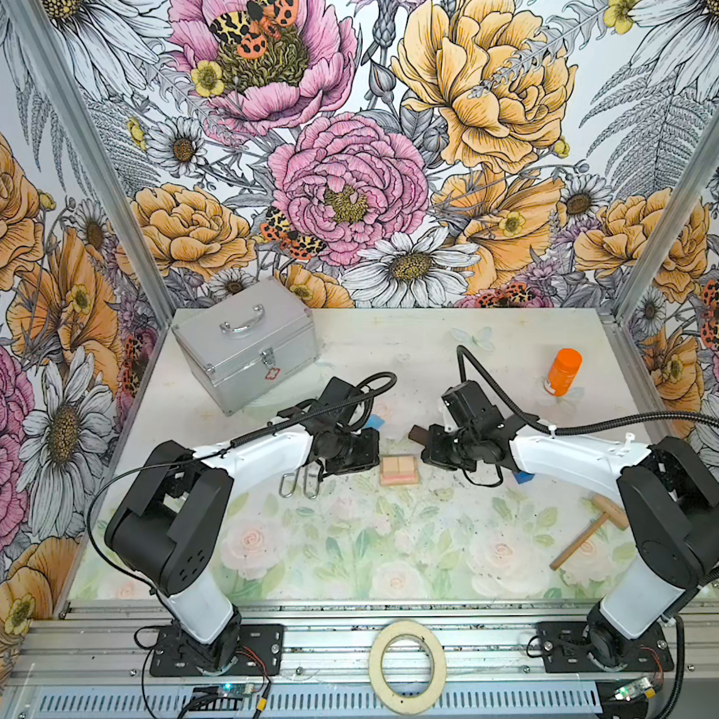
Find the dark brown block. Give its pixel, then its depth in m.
(417, 433), 0.993 m
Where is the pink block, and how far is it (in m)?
(387, 477), 0.933 m
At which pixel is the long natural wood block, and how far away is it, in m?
(384, 479), 0.931 m
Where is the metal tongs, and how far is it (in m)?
(312, 472), 0.945 m
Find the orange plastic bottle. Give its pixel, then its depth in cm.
(567, 363), 101.4 cm
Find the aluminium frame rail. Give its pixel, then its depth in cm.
(326, 643), 76.4 cm
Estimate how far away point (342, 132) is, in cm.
92.2
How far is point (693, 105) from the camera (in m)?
0.891
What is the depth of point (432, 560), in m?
0.844
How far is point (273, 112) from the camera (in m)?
0.886
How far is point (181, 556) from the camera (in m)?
0.455
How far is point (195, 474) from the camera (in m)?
0.509
